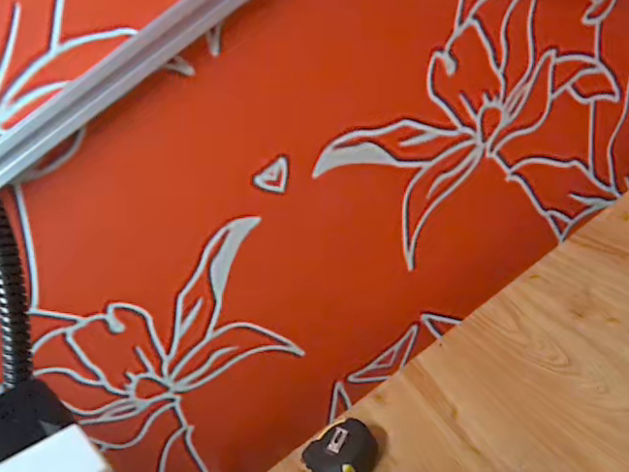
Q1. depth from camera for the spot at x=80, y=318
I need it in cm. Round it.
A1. 69 cm

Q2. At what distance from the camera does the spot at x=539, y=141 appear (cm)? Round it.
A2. 80 cm

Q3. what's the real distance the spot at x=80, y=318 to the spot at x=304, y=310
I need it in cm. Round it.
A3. 25 cm

